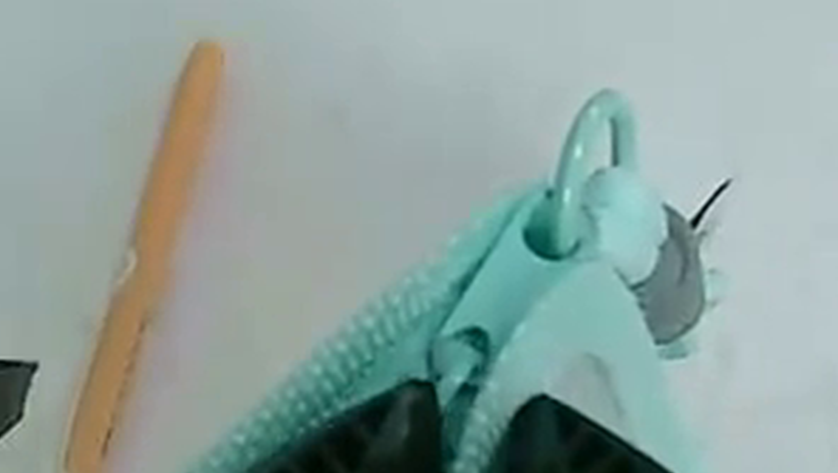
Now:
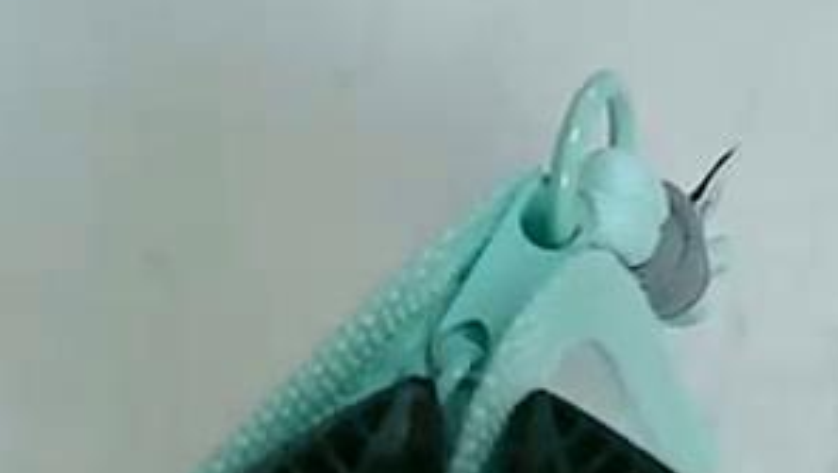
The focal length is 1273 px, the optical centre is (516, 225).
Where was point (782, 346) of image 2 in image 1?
[770, 380]
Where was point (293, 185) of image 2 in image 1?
[285, 217]
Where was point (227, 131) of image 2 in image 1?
[221, 164]
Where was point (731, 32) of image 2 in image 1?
[720, 67]
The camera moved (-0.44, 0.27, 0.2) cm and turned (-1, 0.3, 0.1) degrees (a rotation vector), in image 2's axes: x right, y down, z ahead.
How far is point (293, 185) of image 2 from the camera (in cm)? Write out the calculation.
In image 1: (285, 217)
Lens distortion: small
Without the rotation = (285, 217) rotated by (1, -0.3, -0.1) degrees = (278, 195)
Disparity in x = 278 - 293 = -15 px
Pixels from centre = 278 - 516 = -238 px
Depth = (focal length × move right - pixels from centre × move ahead) / disparity = (1273 × (-0.44) - (-238) × 0.2) / (-15) = (-560.12 - (-47.6)) / (-15) = -512.52 / (-15) = 34.2 cm
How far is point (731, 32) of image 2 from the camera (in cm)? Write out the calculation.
In image 1: (720, 67)
Lens distortion: small
Without the rotation = (720, 67) rotated by (1, -0.3, -0.1) degrees = (713, 44)
Disparity in x = 713 - 731 = -18 px
Pixels from centre = 713 - 516 = 197 px
Depth = (focal length × move right - pixels from centre × move ahead) / disparity = (1273 × (-0.44) - 197 × 0.2) / (-18) = (-560.12 - 39.4) / (-18) = -599.52 / (-18) = 33.3 cm
